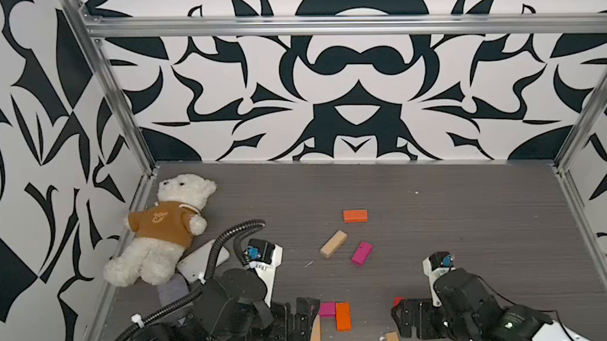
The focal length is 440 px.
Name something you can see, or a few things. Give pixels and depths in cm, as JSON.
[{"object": "white teddy bear brown shirt", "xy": [161, 230], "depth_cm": 99.7}]
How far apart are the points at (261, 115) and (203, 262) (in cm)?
41.5
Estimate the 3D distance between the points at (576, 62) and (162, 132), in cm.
105.8
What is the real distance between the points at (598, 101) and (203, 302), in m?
1.077
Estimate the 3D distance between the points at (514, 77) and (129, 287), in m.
1.020
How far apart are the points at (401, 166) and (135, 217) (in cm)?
71.7
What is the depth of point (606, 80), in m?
1.050
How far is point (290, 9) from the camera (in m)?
0.940
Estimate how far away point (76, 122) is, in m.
0.950
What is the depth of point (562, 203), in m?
1.184
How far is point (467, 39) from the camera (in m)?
0.999
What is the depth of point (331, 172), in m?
1.264
